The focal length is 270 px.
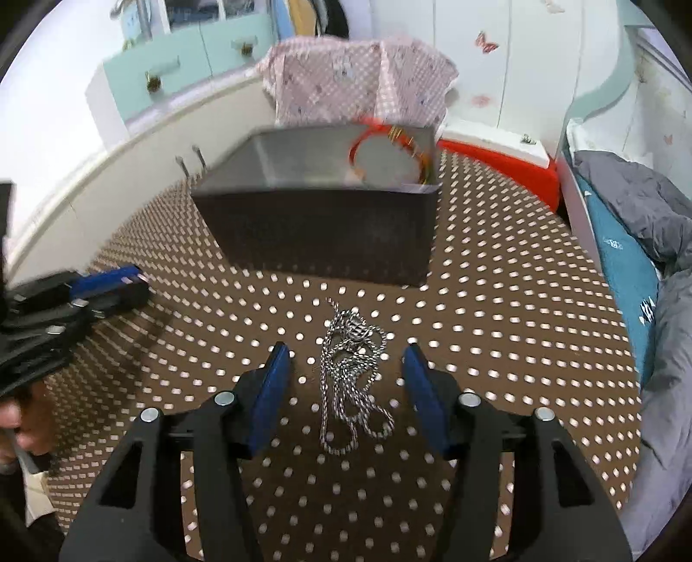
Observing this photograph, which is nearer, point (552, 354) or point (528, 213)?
point (552, 354)

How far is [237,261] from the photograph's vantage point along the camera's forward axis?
185mm

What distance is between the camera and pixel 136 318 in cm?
16.2

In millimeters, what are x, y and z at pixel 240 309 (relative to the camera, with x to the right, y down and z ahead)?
(-65, 18, 158)

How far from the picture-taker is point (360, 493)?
8.9 centimetres

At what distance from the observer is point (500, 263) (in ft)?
0.520

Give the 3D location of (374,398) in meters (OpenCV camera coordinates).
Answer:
(0.014, 0.055, 0.118)

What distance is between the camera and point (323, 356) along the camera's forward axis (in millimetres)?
135

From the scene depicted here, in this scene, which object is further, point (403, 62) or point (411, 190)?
point (403, 62)

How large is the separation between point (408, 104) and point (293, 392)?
106.6 cm

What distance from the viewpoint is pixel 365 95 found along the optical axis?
2.366ft

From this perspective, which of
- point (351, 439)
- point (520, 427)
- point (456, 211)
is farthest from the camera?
point (456, 211)

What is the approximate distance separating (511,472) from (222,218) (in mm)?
212

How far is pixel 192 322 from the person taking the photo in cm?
15.6

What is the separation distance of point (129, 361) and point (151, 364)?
0.082ft

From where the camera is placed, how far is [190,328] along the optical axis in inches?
6.01

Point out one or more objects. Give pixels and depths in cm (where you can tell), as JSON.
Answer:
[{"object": "brown polka-dot tablecloth", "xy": [498, 346], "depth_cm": 12.5}, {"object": "black-and-white braided cord necklace", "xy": [353, 376]}]

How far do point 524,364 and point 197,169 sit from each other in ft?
3.005
